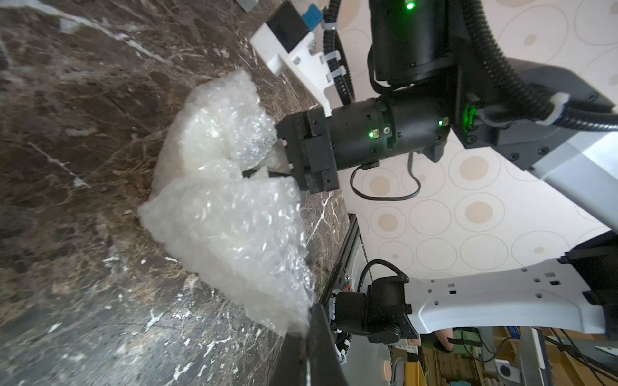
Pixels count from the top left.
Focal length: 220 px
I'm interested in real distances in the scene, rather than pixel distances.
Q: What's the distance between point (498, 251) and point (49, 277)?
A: Approx. 811 mm.
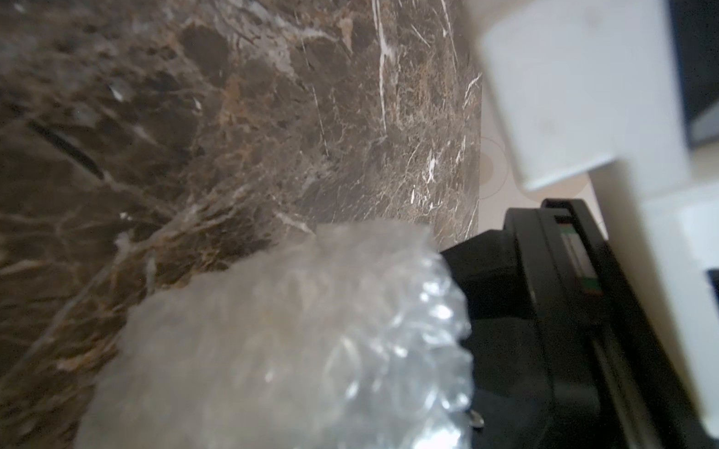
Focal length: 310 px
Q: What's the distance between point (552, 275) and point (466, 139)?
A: Approx. 323 mm.
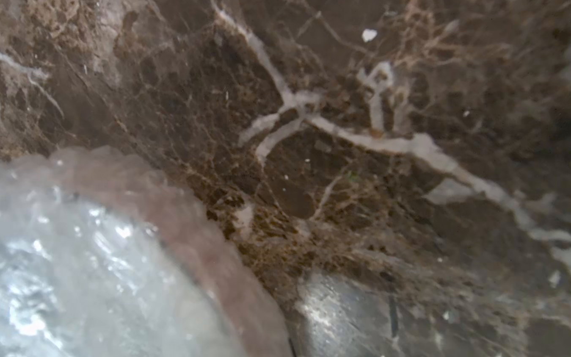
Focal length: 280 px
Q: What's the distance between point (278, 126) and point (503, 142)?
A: Approx. 72 mm.
